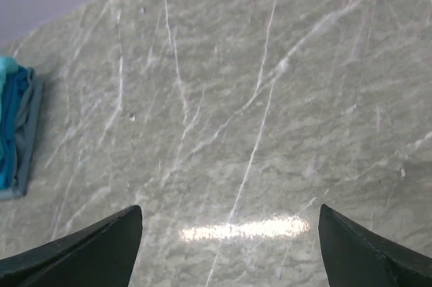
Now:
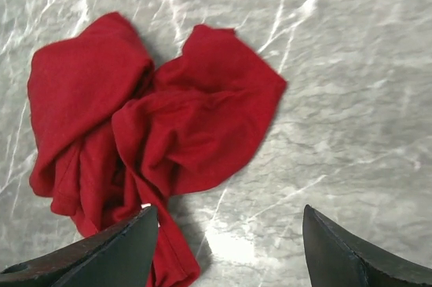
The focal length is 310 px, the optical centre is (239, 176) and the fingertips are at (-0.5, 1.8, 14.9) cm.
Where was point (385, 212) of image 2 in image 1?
[381, 225]
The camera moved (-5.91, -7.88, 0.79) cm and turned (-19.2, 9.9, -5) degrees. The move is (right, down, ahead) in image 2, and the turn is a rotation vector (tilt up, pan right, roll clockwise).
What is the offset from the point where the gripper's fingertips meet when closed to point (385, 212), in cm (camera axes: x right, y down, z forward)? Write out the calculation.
Match in image 1: (381, 225)
Lens distortion: small
Corrected for the turn = (381, 225) rotated by (19.2, -9.9, 5) degrees = (320, 129)
Parallax in y = 129 - 212 = -83 px
Pixels from centre = 129 - 176 = -47 px
Depth = (focal length * move down - pixels from centre * move ahead) / parallax = (310 * (-7.88) - (-47) * 0.79) / (-83) = (-2442.8 - (-37.13)) / (-83) = -2405.67 / (-83) = 29.0 cm
Right of the camera = (x - centre x) * depth / focal length = (385 - 239) * 29.0 / 310 = 13.7 cm
Down from the camera = (y - centre y) * depth / focal length = (212 - 176) * 29.0 / 310 = 3.4 cm
Offset = (right, down, depth) - fingertips = (13.7, 3.4, 29.0) - (-0.5, 1.8, 14.9) = (14.2, 1.6, 14.1) cm
Is that point where the fingertips would close? no
